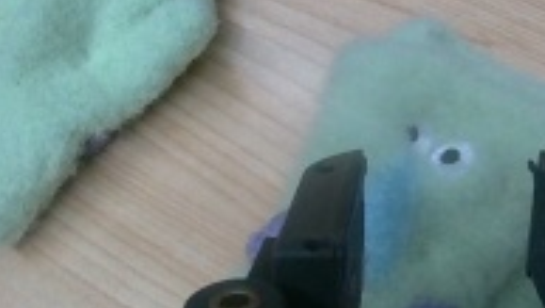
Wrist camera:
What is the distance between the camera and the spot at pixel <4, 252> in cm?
18.1

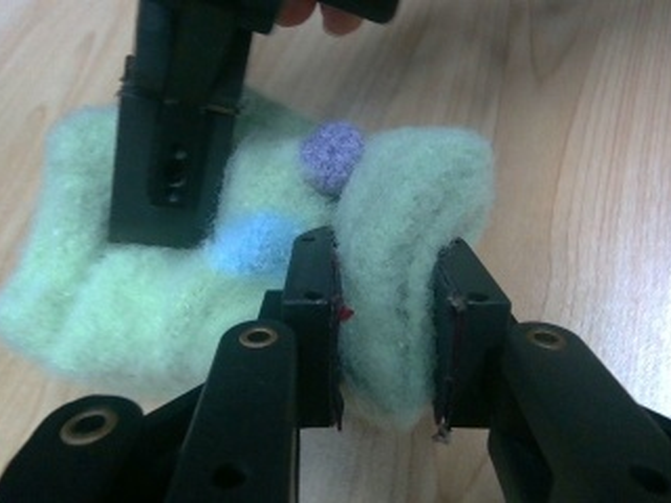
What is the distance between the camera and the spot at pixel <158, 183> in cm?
8.7

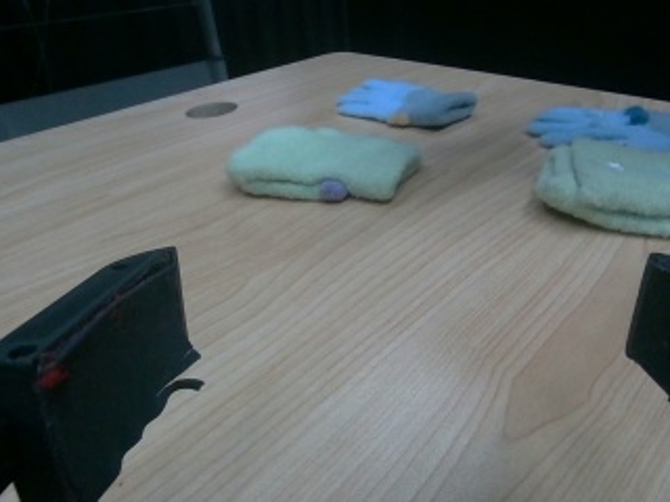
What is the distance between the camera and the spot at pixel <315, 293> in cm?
20.4

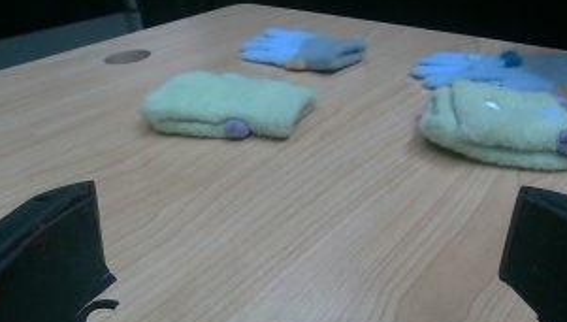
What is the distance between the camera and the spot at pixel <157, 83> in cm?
36.6

